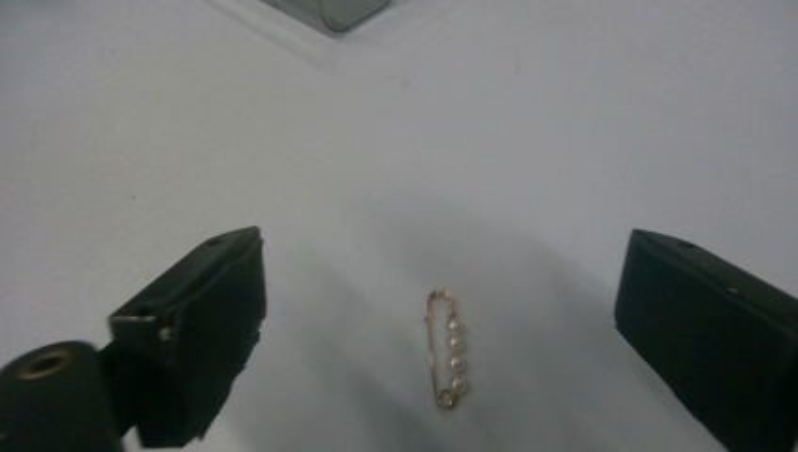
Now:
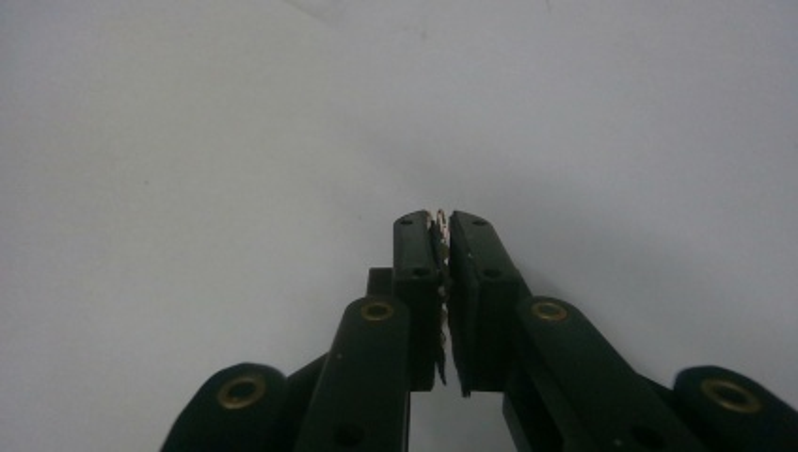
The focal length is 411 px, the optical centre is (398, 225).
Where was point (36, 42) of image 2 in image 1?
[44, 67]
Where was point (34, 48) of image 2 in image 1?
[41, 72]
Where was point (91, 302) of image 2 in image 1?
[62, 306]
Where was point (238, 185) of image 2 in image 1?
[221, 204]
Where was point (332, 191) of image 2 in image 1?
[310, 213]
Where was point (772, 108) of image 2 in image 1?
[705, 163]
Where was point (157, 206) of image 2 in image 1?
[141, 219]
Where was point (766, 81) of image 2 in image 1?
[700, 141]
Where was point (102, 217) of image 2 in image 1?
[85, 227]
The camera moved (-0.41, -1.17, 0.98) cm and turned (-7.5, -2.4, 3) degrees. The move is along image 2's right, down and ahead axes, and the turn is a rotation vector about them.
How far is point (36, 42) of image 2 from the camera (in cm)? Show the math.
Match in image 1: (44, 67)
Lens distortion: small
Without the rotation = (44, 67) rotated by (7.5, 2.4, -3) degrees = (45, 28)
Shift in y = 28 - 42 = -14 px
Pixels from centre = 28 - 225 = -197 px
Depth = (focal length * move down - pixels from centre * move ahead) / shift = (411 * (-1.17) - (-197) * 0.98) / (-14) = (-480.87 - (-193.06)) / (-14) = -287.81 / (-14) = 20.6 cm
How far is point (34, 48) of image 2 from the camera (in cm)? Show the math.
Match in image 1: (41, 72)
Lens distortion: small
Without the rotation = (41, 72) rotated by (7.5, 2.4, -3) degrees = (43, 34)
Shift in y = 34 - 48 = -14 px
Pixels from centre = 34 - 225 = -191 px
Depth = (focal length * move down - pixels from centre * move ahead) / shift = (411 * (-1.17) - (-191) * 0.98) / (-14) = (-480.87 - (-187.18)) / (-14) = -293.69 / (-14) = 21.0 cm
